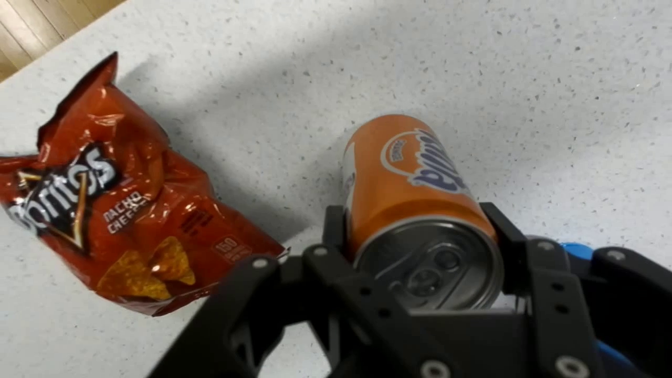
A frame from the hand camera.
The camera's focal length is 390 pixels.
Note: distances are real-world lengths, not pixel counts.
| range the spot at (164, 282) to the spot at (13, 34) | 128.7 cm. |
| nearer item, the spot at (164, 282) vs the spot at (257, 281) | The spot at (257, 281). |
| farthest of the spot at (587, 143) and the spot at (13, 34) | The spot at (13, 34). |
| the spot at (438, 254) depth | 13.0 cm. |
